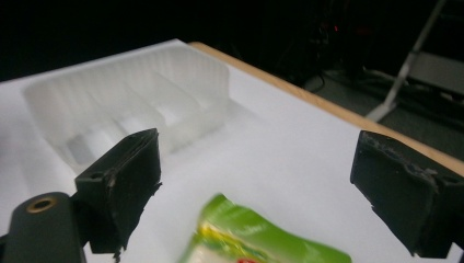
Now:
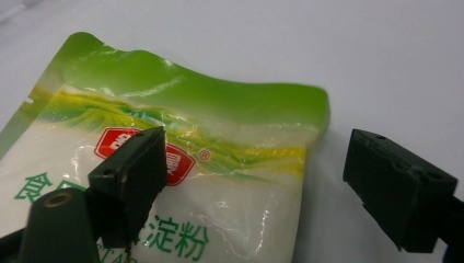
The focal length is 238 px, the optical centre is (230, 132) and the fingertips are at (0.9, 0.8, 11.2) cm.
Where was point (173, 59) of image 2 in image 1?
[260, 213]
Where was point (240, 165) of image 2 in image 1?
out of view
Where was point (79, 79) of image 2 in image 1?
[215, 220]
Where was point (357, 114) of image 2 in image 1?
out of view
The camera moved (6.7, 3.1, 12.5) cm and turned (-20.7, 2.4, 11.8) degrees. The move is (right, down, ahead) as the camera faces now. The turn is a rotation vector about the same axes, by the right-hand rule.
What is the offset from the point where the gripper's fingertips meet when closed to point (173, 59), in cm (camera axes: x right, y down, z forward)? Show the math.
Same point in image 1: (260, 213)
Lens distortion: small
Corrected for the turn = (260, 213) rotated by (20.7, -2.4, -11.8) degrees = (255, 118)
Disparity in x = 255 - 173 = 82 px
Pixels from centre = 255 - 230 = 25 px
Depth = (focal length × move right - pixels from centre × move ahead) / disparity = (238 × 6.7 - 25 × 12.5) / 82 = (1594.6 - 312.5) / 82 = 1282.1 / 82 = 15.6 cm
Right of the camera = (x - centre x) × depth / focal length = (173 - 230) × 15.6 / 238 = -3.7 cm
Down from the camera = (y - centre y) × depth / focal length = (59 - 132) × 15.6 / 238 = -4.8 cm
From the fingertips = (right, down, depth) - fingertips = (-3.7, -4.8, 15.6) - (0.9, 0.8, 11.2) = (-4.6, -5.6, 4.4) cm
Is that point where the fingertips would close? no
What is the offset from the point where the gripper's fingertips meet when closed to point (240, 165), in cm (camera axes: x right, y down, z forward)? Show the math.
Same point in image 1: out of view, so can't triangulate
Estimated depth ≈ 10.0 cm
Right of the camera = (x - centre x) × depth / focal length = (240 - 230) × 10.0 / 238 = 0.4 cm
Down from the camera = (y - centre y) × depth / focal length = (165 - 132) × 10.0 / 238 = 1.4 cm
From the fingertips = (right, down, depth) - fingertips = (0.4, 1.4, 10.0) - (0.9, 0.8, 11.2) = (-0.5, 0.6, -1.2) cm
Is that point where the fingertips would close? yes
